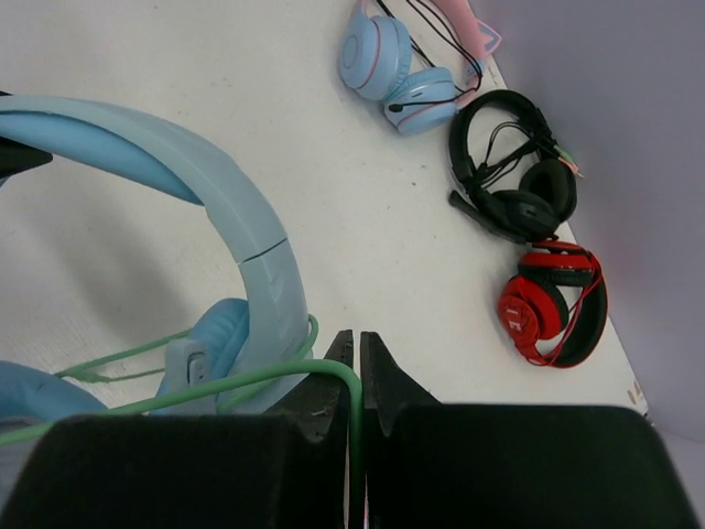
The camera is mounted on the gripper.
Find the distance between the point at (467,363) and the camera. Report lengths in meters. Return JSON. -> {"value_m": 0.558}
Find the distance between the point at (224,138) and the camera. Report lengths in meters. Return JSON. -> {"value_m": 0.435}
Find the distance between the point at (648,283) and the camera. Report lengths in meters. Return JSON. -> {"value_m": 0.586}
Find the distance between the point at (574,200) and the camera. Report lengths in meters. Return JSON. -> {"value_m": 0.540}
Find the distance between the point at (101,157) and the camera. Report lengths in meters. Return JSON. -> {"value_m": 0.147}
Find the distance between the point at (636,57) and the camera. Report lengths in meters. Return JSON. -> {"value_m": 0.449}
